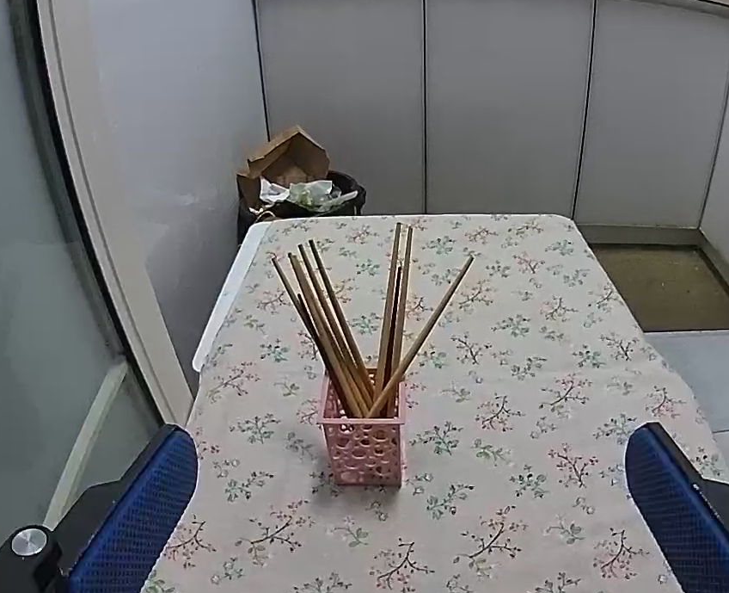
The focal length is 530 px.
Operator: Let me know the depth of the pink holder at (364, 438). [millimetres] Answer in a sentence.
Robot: The distance from the camera to the pink holder at (364, 438) is 475 mm.
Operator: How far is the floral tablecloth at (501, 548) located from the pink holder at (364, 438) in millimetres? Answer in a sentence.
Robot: Measured in 3D, the distance from the floral tablecloth at (501, 548) to the pink holder at (364, 438) is 165 mm.
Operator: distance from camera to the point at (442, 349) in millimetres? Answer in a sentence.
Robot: The point at (442, 349) has a depth from the camera of 675 mm.
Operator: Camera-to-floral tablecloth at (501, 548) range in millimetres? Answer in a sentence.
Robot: The depth of the floral tablecloth at (501, 548) is 437 mm.
